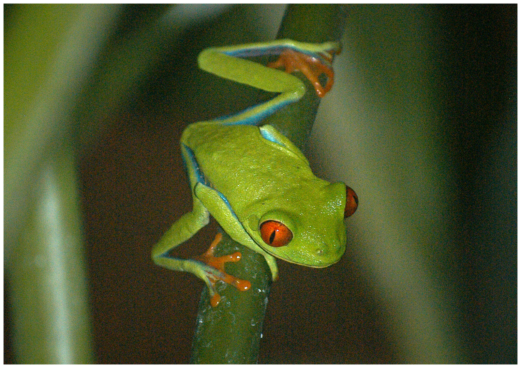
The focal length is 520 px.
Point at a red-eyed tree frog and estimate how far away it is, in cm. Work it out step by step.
Location: (258, 170)
Opposite edges: (248, 287), (273, 41)
Apparent size = sqrt((273 - 248)^2 + (287 - 41)^2) = 247 px
True size: about 5.4 cm
Distance from the camera = focal length * true size / apparent size = 520 * 5.4 / 247 = 11.4 cm
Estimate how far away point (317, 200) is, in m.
0.107
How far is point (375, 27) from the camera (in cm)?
9.7
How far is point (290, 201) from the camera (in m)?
0.107
